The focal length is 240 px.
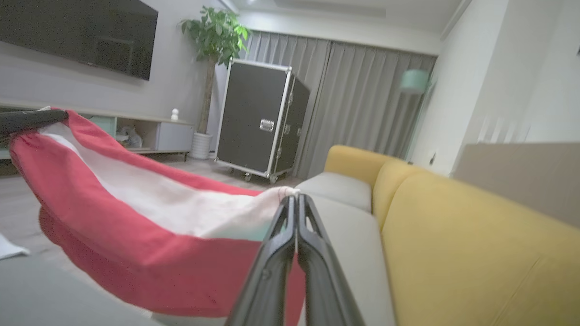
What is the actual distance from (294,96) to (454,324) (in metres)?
2.67

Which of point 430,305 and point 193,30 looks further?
point 193,30

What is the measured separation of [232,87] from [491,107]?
2336 mm

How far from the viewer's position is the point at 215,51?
3.21 meters

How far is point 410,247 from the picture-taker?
0.73 metres

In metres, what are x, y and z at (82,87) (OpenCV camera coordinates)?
(-1.853, -0.677, 2.148)

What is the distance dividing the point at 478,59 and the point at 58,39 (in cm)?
306.4

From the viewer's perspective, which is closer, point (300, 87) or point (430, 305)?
point (430, 305)

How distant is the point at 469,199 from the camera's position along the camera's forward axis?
60.6cm

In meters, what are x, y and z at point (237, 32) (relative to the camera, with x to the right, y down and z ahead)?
(-0.690, -1.711, 3.254)

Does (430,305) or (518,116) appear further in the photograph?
(518,116)

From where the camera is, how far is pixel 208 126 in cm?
368.2

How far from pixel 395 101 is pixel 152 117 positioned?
10.066 ft

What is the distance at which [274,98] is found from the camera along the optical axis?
8.524 feet

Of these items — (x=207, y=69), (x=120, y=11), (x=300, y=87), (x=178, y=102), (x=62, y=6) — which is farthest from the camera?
(x=207, y=69)

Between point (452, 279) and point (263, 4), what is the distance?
165.46 inches

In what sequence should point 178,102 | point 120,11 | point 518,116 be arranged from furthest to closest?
1. point 178,102
2. point 120,11
3. point 518,116

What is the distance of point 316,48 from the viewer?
11.841 ft

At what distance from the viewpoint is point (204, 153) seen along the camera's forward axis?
3.42 metres

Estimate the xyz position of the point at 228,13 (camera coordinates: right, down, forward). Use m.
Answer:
(-0.780, -1.901, 3.165)

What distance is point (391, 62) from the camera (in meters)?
3.35

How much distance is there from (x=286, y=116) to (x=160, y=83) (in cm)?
156.9

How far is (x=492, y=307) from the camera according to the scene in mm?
325
